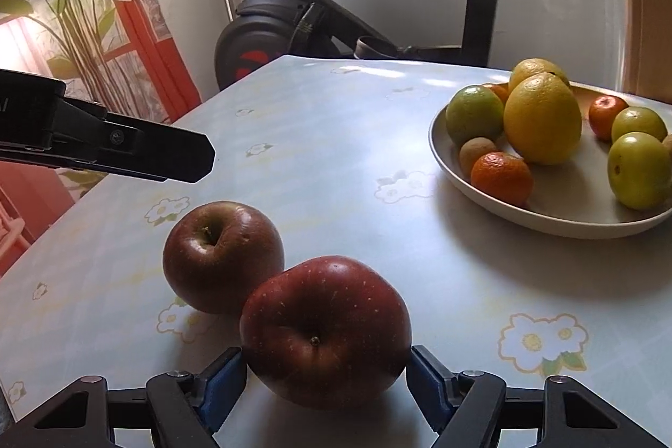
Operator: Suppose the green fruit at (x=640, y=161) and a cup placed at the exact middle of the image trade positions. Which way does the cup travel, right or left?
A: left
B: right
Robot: B
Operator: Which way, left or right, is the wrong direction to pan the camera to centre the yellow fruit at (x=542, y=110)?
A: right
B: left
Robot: B
